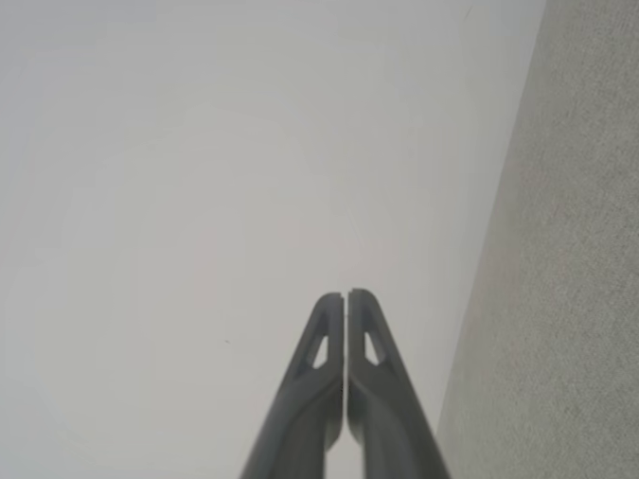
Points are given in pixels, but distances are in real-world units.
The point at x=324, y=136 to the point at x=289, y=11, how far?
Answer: 5.4 inches
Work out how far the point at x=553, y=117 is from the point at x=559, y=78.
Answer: 1.0 inches
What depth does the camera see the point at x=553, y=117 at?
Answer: 11.5 inches
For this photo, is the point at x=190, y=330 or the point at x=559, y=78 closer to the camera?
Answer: The point at x=559, y=78
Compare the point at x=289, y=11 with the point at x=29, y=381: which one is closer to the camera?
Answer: The point at x=289, y=11
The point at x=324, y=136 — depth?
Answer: 21.4 inches
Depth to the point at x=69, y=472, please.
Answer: 31.9 inches
